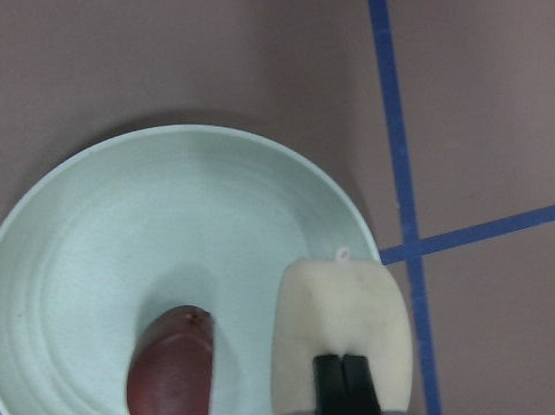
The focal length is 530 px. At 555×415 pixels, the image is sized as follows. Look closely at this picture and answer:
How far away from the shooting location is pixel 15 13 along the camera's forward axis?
244 millimetres

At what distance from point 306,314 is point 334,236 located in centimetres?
11.4

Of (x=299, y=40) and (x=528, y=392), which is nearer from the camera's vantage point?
(x=299, y=40)

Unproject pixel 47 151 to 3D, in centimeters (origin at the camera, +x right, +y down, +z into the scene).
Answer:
(-11.1, -2.7, 26.0)

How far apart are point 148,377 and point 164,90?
0.14 m

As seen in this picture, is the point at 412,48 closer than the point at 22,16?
No

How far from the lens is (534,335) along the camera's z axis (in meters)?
0.33

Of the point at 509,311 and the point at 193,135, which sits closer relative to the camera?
the point at 193,135

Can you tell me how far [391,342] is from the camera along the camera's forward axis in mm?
167

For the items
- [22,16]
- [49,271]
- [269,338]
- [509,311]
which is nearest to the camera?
[22,16]

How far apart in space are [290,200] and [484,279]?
5.17 inches

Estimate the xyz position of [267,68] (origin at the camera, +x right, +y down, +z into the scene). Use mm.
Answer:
(-5, -70, 265)

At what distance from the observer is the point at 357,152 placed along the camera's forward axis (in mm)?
283

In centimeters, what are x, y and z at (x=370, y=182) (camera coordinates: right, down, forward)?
(5.1, -1.4, 28.8)

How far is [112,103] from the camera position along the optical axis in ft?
0.85

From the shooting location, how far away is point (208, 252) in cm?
28.0

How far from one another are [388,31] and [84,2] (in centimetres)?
14.8

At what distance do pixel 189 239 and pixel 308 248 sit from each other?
0.207 feet

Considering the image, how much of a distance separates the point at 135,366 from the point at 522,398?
245 millimetres

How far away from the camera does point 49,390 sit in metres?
0.28

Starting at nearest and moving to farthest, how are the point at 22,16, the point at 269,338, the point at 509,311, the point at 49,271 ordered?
the point at 22,16 < the point at 49,271 < the point at 269,338 < the point at 509,311

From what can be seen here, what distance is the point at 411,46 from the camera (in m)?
0.27

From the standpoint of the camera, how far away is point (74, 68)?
253mm
